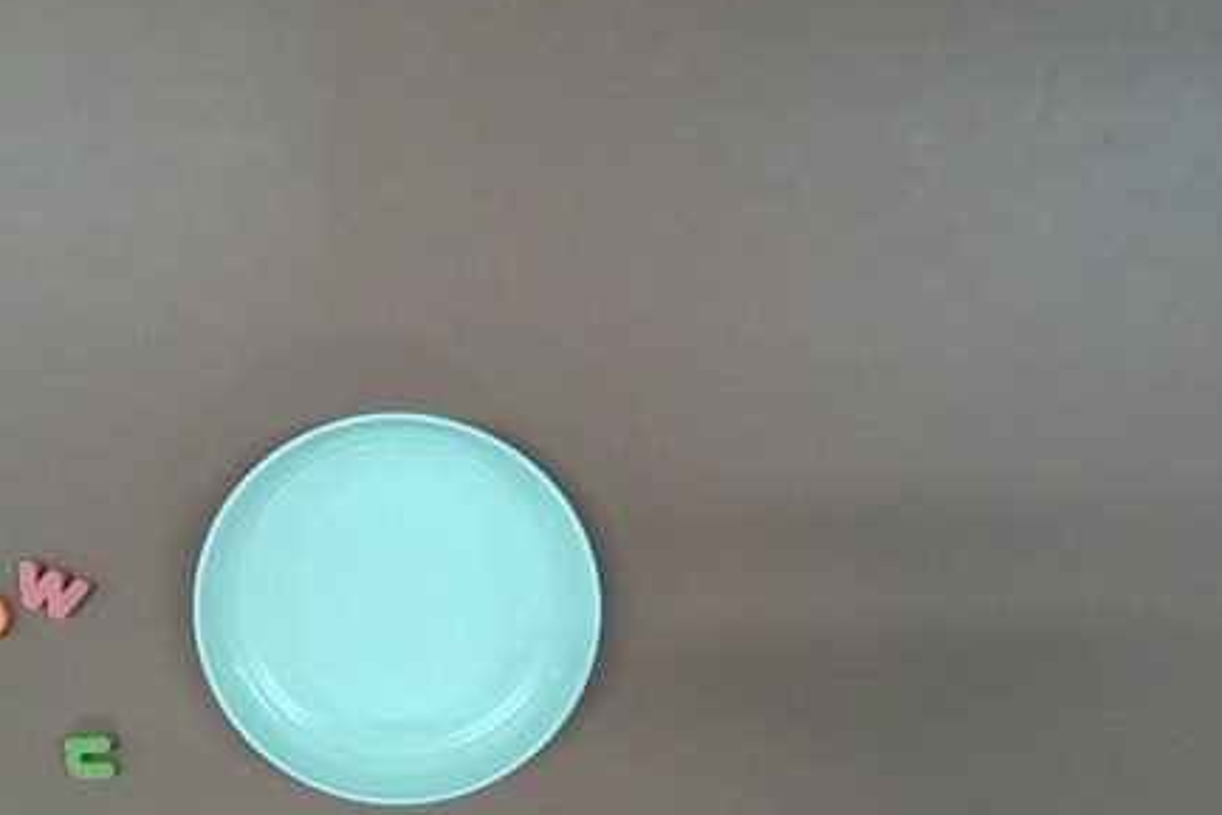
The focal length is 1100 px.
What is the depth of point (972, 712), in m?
0.57
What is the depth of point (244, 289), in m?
0.54
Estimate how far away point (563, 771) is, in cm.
57.5
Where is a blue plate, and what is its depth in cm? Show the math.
Position in the image: (396, 602)
Endpoints: (196, 609), (599, 609)
Apparent size = 599 - 196 = 403 px
Real size ≈ 19.9 cm
Depth = focal length * real size / apparent size = 1100 * 19.9 / 403 = 54.3 cm
